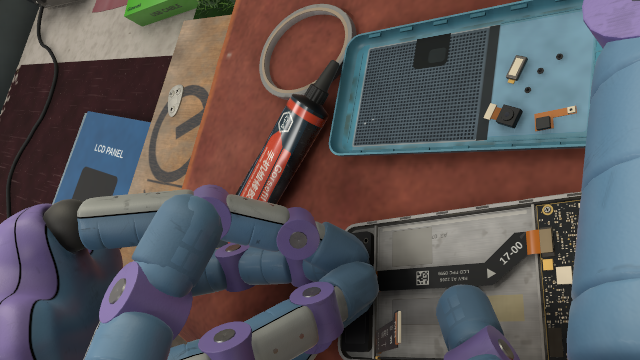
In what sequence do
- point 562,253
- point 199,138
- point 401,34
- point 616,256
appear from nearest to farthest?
point 616,256 < point 562,253 < point 401,34 < point 199,138

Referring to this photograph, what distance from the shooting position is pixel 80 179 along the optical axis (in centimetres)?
57.7

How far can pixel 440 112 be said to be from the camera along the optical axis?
28.9 centimetres

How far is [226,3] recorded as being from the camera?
449 millimetres

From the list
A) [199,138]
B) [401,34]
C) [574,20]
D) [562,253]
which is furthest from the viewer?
[199,138]

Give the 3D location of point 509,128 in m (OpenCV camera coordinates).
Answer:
(0.089, -0.024, 0.263)

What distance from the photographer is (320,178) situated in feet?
1.083

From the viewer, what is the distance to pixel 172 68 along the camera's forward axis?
470 mm

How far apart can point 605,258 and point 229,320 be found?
304 millimetres

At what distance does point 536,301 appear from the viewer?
232mm

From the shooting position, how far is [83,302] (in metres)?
0.244

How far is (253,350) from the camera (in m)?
0.217

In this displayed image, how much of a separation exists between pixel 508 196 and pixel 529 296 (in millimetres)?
46

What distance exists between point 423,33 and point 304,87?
8.2cm

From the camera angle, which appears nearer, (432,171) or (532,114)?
(532,114)

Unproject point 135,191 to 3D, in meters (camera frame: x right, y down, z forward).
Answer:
(-0.149, 0.009, 0.453)

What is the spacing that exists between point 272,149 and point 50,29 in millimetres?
615

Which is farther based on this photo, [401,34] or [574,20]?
[401,34]

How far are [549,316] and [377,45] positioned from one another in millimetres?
179

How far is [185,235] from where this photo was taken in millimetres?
168

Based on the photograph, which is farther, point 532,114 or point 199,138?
point 199,138

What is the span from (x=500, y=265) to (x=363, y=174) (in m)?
0.096

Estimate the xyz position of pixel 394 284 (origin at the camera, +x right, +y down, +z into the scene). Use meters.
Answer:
(0.036, 0.051, 0.273)
